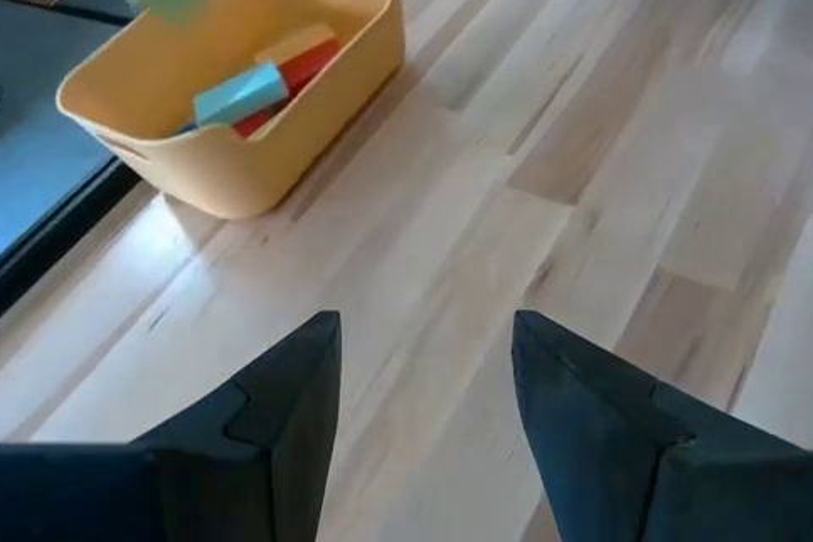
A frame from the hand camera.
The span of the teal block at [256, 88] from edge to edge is 2.8 centimetres.
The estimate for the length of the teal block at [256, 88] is 6.1 centimetres.
